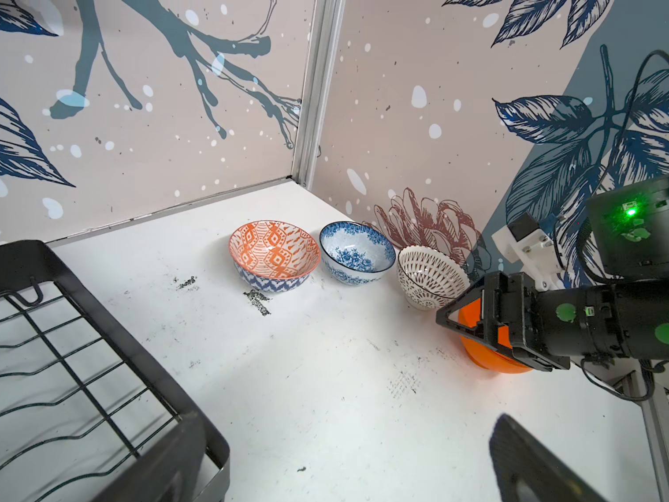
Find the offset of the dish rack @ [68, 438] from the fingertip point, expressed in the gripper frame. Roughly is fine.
21cm left, 14cm down, 9cm forward
